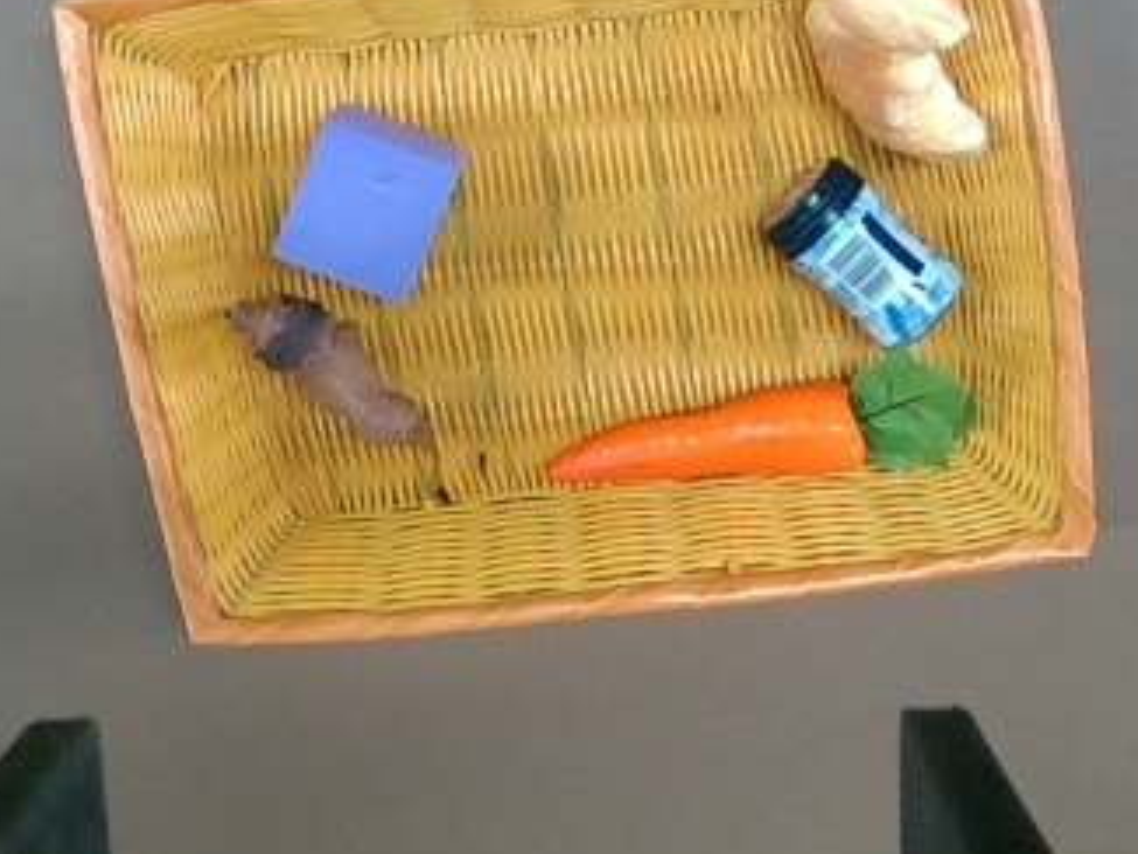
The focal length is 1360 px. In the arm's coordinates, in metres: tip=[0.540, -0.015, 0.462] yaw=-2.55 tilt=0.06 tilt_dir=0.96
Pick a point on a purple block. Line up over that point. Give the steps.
Purple block: at (383, 180)
Going straight down, the gripper lands at: (621, 233)
Offset right in the picture ≈ -0.094 m
Offset up in the picture ≈ 0.031 m
Picture right, in the arm's axes = (cos(yaw), sin(yaw)) = (cos(-2.55), sin(-2.55)) = (-0.830, -0.558)
Picture up, in the arm's axes = (-sin(yaw), cos(yaw)) = (0.558, -0.830)
Move = offset right × picture right + offset up × picture up = -0.094 × (-0.830, -0.558) + 0.031 × (0.558, -0.830) = (0.095, 0.027) m
Goal = tip + move = (0.540, -0.015) + (0.095, 0.027) = (0.635, 0.012) m
Distance to move = √(0.095² + 0.027²) = 0.099 m
Lined up to begin with (within 0.02 m)? 0.099 ≥ 0.02, so no
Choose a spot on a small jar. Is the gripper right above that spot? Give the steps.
Small jar: at (835, 225)
Going straight down, the gripper lands at: (621, 233)
Offset right in the picture ≈ 0.091 m
Offset up in the picture ≈ 0.008 m
Picture right, in the arm's axes = (cos(yaw), sin(yaw)) = (cos(-2.55), sin(-2.55)) = (-0.830, -0.558)
Picture up, in the arm's axes = (-sin(yaw), cos(yaw)) = (0.558, -0.830)
Move = offset right × picture right + offset up × picture up = 0.091 × (-0.830, -0.558) + 0.008 × (0.558, -0.830) = (-0.071, -0.057) m
Goal = tip + move = (0.540, -0.015) + (-0.071, -0.057) = (0.469, -0.072) m
Distance to move = √((-0.071)² + (-0.057)²) = 0.091 m
Lined up (within 0.02 m)? 0.091 ≥ 0.02, so no
